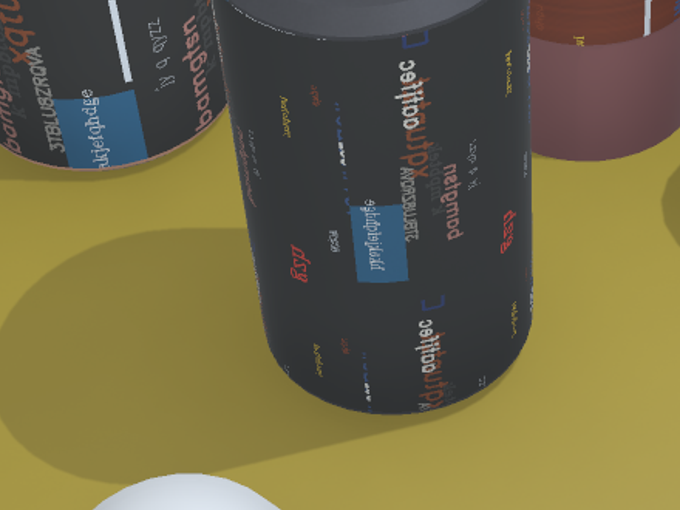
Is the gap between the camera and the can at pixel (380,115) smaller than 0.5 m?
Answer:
Yes.
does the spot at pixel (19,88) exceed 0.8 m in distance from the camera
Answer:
No.
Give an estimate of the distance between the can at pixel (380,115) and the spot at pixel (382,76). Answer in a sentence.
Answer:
A straight line from the can at pixel (380,115) to the spot at pixel (382,76) would be 0.010 m long.
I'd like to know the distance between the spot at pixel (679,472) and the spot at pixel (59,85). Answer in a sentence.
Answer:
The distance of the spot at pixel (679,472) from the spot at pixel (59,85) is about 0.185 m.
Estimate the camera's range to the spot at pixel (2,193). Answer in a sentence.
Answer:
The estimated depth of the spot at pixel (2,193) from the camera is 0.519 m.
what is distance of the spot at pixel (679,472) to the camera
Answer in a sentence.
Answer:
The range from the camera to the spot at pixel (679,472) is 0.437 m.
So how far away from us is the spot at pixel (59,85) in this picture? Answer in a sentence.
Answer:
The camera sees the spot at pixel (59,85) at a depth of 0.496 m.
